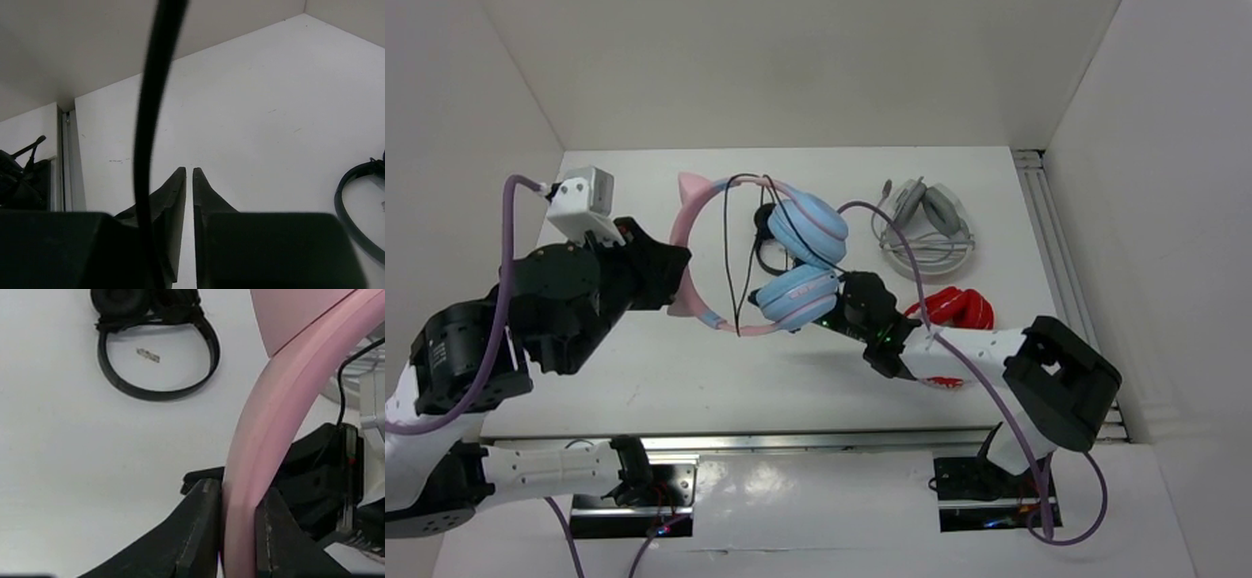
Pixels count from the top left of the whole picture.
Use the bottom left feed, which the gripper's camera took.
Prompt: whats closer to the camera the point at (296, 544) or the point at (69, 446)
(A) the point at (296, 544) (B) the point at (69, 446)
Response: (A)

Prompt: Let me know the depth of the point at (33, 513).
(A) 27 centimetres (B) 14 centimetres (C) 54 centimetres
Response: (C)

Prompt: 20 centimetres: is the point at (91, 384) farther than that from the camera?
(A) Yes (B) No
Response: (A)

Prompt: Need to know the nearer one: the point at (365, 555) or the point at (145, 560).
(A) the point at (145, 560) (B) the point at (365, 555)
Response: (A)

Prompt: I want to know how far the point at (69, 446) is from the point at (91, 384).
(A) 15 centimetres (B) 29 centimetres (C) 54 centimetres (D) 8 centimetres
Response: (D)

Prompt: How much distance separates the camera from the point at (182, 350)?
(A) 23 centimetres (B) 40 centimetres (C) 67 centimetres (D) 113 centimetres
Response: (C)

